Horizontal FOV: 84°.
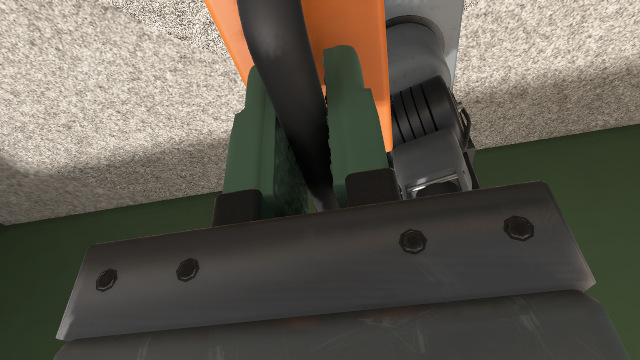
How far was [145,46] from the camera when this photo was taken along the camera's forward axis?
1572 millimetres

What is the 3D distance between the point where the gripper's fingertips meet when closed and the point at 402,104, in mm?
406

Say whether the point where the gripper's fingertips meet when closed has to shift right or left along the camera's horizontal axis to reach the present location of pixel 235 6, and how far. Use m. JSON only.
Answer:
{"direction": "left", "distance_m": 0.026}

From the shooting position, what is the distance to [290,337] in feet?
0.188

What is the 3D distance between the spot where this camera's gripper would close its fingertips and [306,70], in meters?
0.046

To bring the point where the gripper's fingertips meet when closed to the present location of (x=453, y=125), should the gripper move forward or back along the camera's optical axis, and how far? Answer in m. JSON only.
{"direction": "forward", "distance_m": 0.356}

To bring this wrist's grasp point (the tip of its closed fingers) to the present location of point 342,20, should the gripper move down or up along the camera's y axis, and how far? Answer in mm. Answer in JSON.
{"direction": "up", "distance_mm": 26}

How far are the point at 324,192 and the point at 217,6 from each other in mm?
72

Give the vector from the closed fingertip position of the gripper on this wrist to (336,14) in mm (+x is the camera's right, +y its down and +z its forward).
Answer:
(8, -28, -4)

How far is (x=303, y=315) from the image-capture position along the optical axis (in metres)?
0.061

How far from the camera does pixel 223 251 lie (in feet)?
0.229

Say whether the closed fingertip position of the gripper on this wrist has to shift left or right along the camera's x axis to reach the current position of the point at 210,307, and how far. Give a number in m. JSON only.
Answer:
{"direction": "left", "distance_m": 0.017}

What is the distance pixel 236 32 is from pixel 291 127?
0.055m

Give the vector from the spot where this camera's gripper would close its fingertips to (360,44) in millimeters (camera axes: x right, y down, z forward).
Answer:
(18, -21, 6)

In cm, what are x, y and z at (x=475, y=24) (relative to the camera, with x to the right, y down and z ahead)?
(68.5, -68.5, 156.0)

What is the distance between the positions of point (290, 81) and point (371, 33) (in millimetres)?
63

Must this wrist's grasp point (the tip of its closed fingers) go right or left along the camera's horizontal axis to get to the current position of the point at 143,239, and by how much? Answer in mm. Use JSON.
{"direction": "left", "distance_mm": 35}

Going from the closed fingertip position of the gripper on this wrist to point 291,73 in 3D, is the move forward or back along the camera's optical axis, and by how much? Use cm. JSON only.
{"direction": "back", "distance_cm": 4.7}

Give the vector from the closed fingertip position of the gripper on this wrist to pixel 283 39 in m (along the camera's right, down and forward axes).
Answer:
(-0.005, 0.000, -0.053)

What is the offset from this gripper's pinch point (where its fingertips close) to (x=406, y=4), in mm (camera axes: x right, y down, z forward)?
(140, -250, 437)
